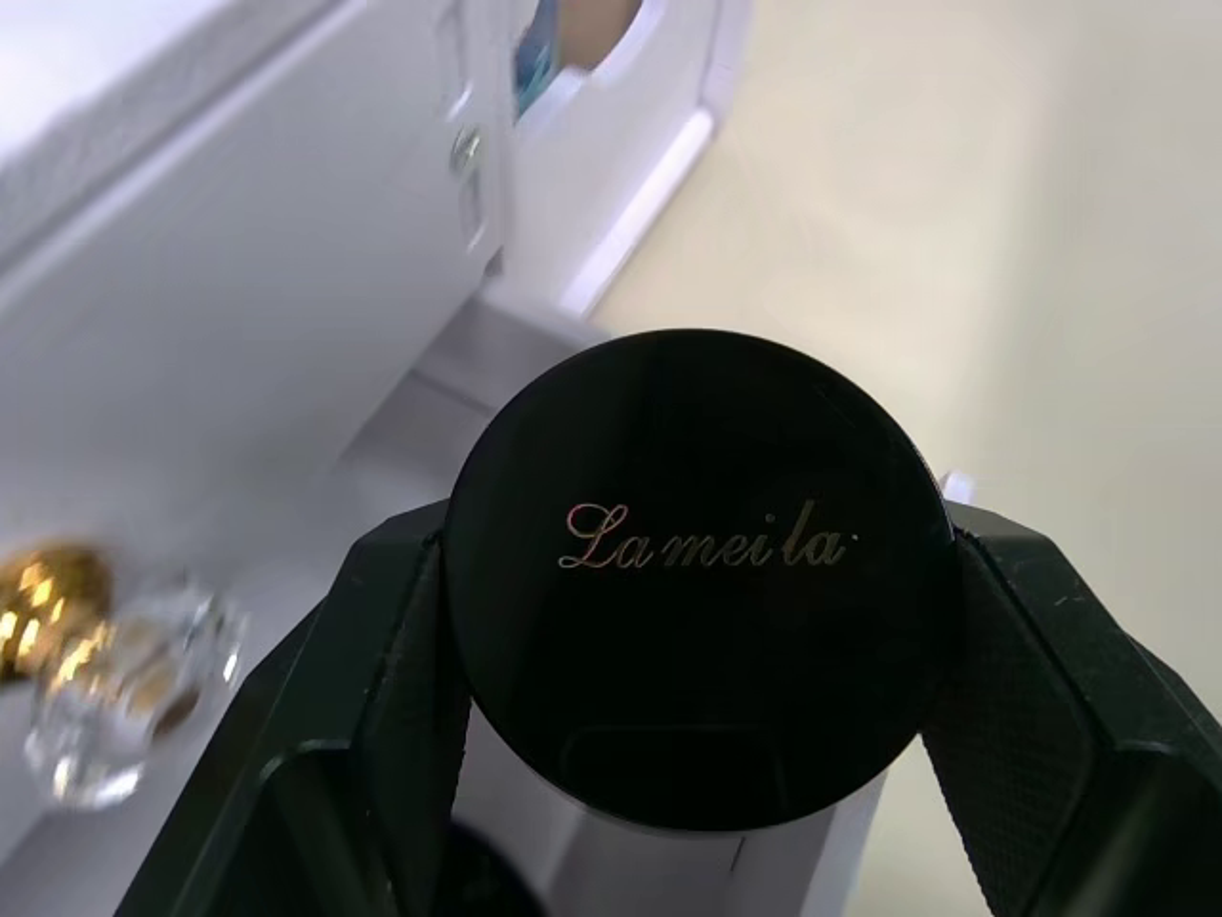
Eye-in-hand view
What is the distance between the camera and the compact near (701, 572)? The camera is 0.074 metres from the compact near (701, 572).
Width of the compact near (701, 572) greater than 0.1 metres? no
